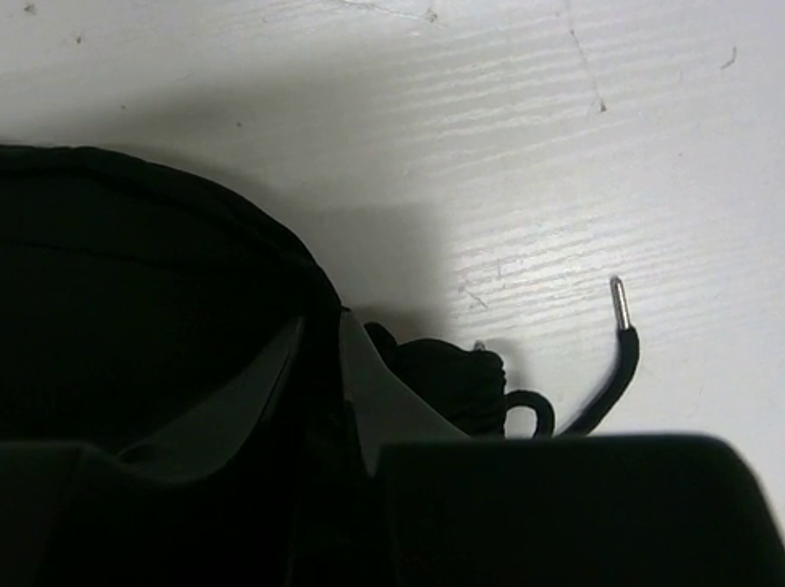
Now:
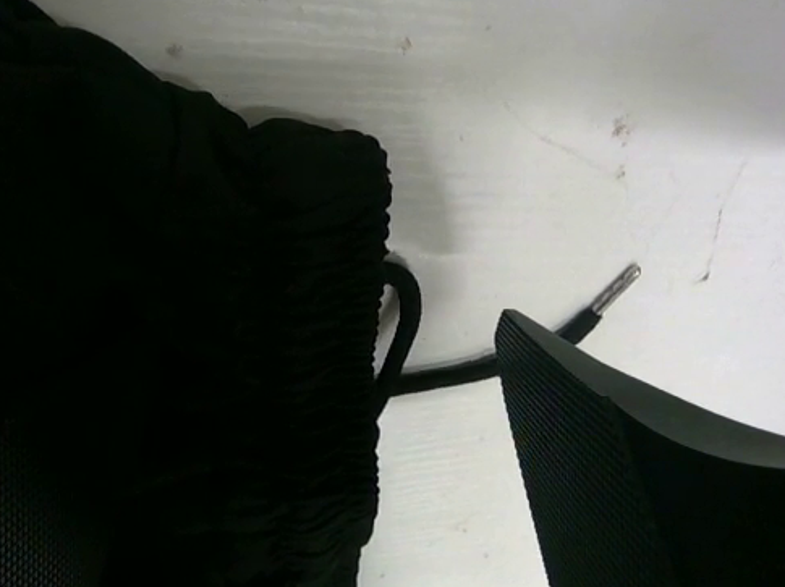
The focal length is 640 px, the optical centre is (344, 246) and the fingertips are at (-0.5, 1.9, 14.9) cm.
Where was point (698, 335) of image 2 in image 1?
[640, 181]
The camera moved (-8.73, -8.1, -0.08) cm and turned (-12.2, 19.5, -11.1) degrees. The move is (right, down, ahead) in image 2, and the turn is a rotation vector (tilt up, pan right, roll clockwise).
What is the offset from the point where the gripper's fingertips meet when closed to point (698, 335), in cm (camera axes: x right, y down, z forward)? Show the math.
Same point in image 1: (640, 181)
Lens distortion: small
With the camera's turn undone = (640, 181) rotated by (12.2, -19.5, 11.1) degrees = (429, 86)
Shift in x = 429 - 698 = -269 px
Pixels from centre = 429 - 344 = 85 px
Depth = (focal length * move right - pixels from centre * move ahead) / shift = (640 * (-8.73) - 85 * (-0.08)) / (-269) = (-5587.2 - (-6.8)) / (-269) = -5580.4 / (-269) = 20.7 cm
Right of the camera ≈ 11.6 cm
Down from the camera ≈ 2.9 cm
From the fingertips = (right, down, depth) - fingertips = (11.6, 2.9, 20.7) - (-0.5, 1.9, 14.9) = (12.1, 1.0, 5.8) cm
If I closed now, would that point be between the fingertips? no
